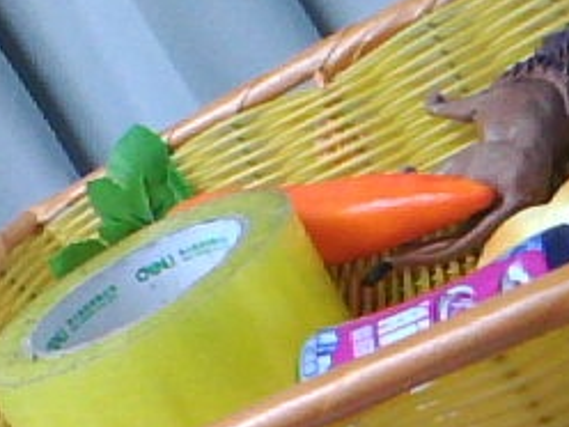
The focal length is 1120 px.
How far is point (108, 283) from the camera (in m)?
0.395
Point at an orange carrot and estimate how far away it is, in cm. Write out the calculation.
Position in the image: (365, 214)
Endpoints: (387, 173), (397, 243)
Span in pixels = sqrt((397 - 387)**2 + (243 - 173)**2) = 71 px
True span ~ 2.4 cm
Distance from the camera = focal length * true span / span in pixels = 1120 * 2.4 / 71 = 37.9 cm
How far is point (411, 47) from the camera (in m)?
0.447
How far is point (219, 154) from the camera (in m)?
0.479
